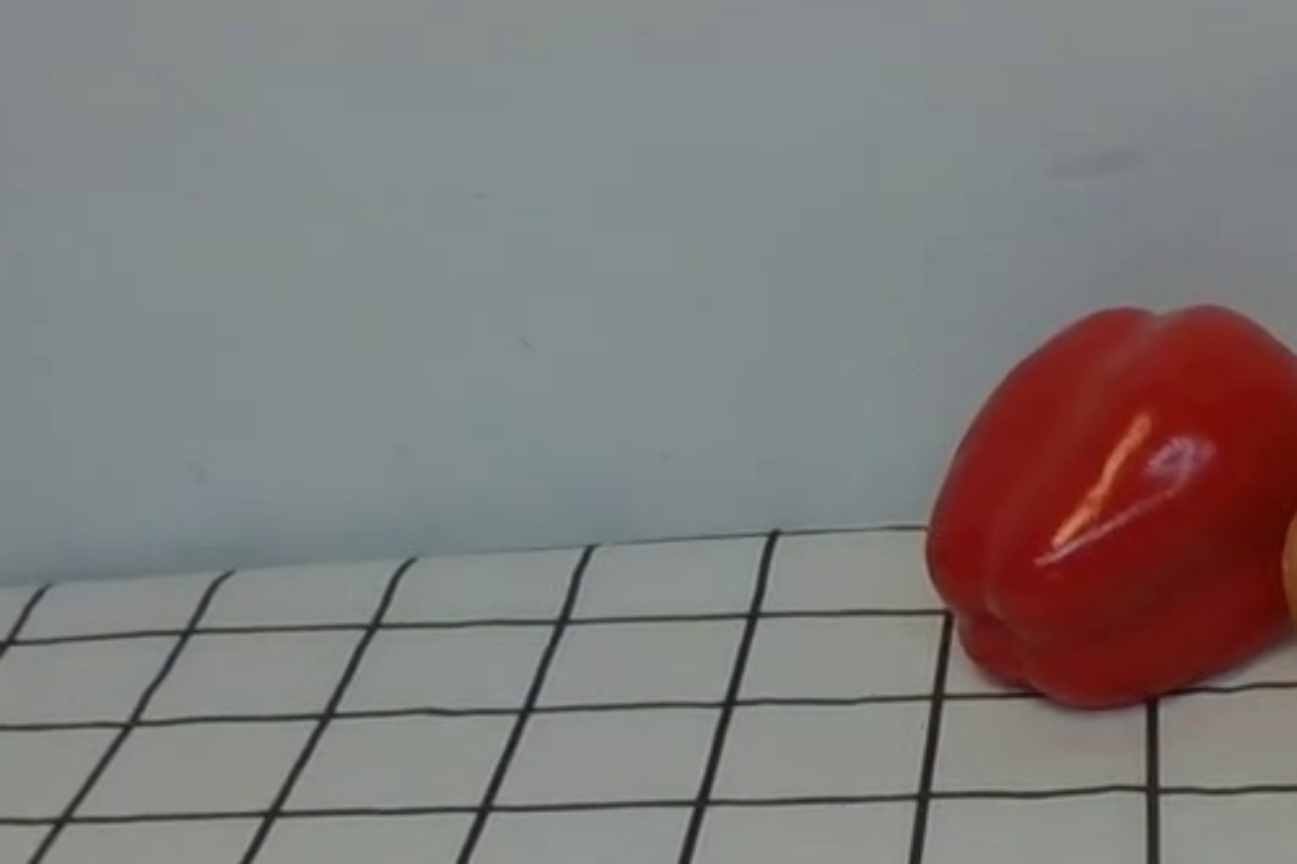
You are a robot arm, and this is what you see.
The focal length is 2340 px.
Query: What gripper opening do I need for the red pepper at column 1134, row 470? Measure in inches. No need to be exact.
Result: approx. 3 in
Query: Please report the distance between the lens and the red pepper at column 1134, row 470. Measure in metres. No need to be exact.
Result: approx. 0.48 m
